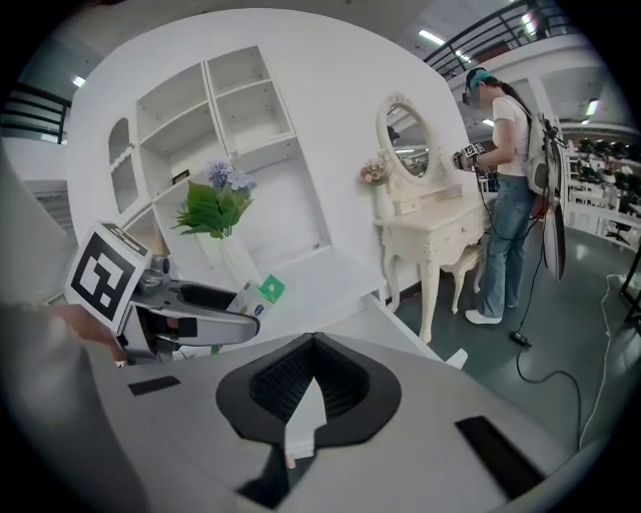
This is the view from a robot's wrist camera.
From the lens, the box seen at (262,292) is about 0.171 meters away.
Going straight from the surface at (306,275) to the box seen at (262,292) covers 0.349 meters.
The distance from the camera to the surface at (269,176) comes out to 0.751 meters.
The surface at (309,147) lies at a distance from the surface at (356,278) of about 0.787 meters.
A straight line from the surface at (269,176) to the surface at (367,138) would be 0.659 meters long.
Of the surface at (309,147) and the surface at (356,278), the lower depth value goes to the surface at (356,278).
